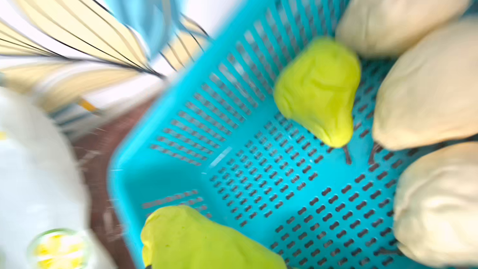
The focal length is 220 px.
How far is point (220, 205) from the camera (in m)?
0.271
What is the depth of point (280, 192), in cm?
24.2
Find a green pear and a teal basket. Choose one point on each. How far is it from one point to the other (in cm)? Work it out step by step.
Green pear: at (317, 84), depth ≈ 18.0 cm
Teal basket: at (214, 154), depth ≈ 27.1 cm
Gap across the image ≈ 10.2 cm
Depth gap = 27.1 − 18.0 = 9.1 cm
Distance = √(gap across the image² + depth gap²) = √(10.2² + 9.1²) = 13.7 cm
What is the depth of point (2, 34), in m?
0.249
